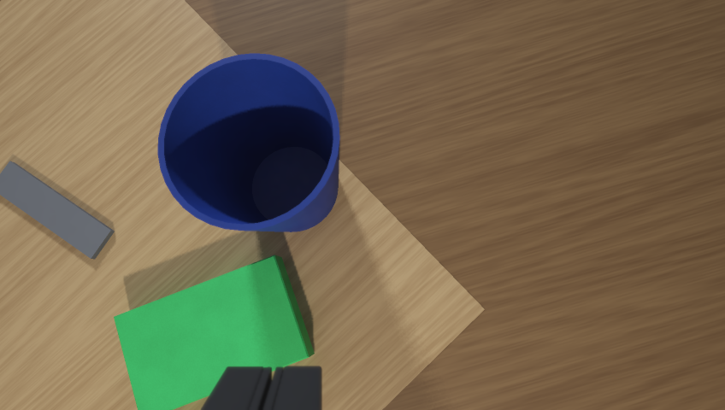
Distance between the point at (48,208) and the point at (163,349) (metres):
0.133
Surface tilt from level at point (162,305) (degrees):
1
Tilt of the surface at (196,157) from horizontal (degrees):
82
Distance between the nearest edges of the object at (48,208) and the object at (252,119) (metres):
0.094
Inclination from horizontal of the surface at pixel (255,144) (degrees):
83
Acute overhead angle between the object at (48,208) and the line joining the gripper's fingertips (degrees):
32
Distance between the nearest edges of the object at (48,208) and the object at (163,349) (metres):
0.047
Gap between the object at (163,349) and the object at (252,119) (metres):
0.014
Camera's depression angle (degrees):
78
